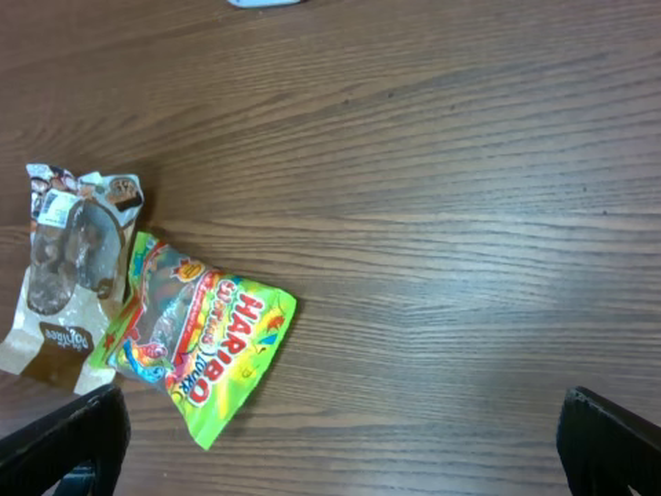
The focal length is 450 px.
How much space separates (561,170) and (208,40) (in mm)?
366

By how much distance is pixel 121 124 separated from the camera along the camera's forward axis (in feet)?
1.637

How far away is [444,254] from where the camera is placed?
1.155 feet

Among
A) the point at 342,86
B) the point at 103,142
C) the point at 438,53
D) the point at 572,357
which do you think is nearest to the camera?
the point at 572,357

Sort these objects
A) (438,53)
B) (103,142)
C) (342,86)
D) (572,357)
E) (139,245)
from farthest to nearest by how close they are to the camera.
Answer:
1. (103,142)
2. (139,245)
3. (342,86)
4. (438,53)
5. (572,357)

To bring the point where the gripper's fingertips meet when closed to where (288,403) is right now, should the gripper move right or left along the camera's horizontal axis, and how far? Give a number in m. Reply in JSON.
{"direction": "left", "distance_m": 0.038}

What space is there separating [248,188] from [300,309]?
0.127 meters

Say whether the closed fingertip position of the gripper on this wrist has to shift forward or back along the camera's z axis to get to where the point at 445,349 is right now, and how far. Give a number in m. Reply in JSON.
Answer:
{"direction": "forward", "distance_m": 0.249}

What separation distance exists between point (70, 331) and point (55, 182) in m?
0.159

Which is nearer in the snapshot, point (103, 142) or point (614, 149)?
point (614, 149)

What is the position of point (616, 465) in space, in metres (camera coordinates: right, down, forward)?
(0.049, 0.037, 0.075)

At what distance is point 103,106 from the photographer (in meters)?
0.512

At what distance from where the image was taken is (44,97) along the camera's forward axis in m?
0.552

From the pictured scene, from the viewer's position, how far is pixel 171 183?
462 mm

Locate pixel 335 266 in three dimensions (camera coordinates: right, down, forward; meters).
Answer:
(0.004, 0.016, 0.385)

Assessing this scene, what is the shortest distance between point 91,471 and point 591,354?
1.051 feet

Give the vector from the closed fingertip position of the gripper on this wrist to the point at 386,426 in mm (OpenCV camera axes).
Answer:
(43, 107, 259)

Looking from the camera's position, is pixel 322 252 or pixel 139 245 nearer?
pixel 322 252

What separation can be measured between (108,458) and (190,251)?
1.211ft

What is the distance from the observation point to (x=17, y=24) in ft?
1.938

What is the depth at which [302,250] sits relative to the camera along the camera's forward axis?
0.399 meters

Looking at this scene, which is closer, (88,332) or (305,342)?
(305,342)

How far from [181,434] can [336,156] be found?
0.298 meters

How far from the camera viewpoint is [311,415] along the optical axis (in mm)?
378

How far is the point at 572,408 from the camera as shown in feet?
0.292

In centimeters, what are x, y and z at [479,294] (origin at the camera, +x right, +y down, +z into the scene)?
(11.4, 3.5, 33.9)

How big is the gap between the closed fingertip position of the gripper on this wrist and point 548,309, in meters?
0.275
